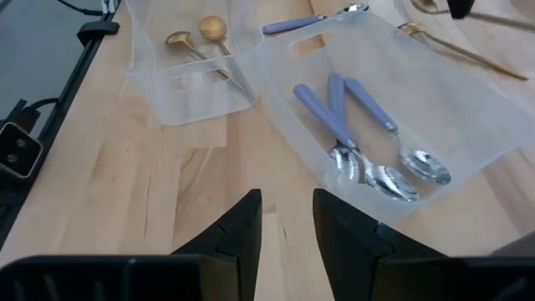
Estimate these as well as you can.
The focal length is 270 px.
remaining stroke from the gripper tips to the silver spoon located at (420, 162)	15.0 centimeters.
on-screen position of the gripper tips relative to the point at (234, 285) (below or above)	Above.
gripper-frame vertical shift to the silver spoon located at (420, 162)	4.7 centimeters down.
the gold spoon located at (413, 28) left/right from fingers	21.7 centimeters to the right.
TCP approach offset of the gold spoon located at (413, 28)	36.5 centimeters.
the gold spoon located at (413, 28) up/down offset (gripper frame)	8.9 centimeters up.
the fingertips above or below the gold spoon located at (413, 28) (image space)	Below.
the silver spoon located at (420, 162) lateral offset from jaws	14.1 centimeters to the right.
